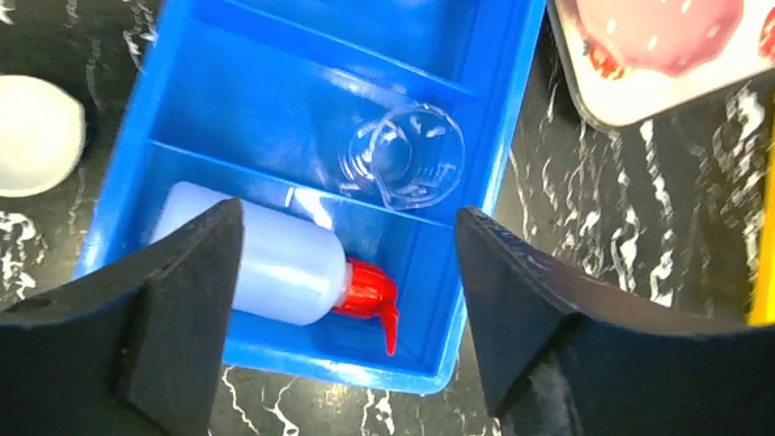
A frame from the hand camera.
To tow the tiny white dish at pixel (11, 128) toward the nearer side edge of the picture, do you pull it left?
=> Yes.
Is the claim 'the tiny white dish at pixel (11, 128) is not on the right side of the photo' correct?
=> Yes.
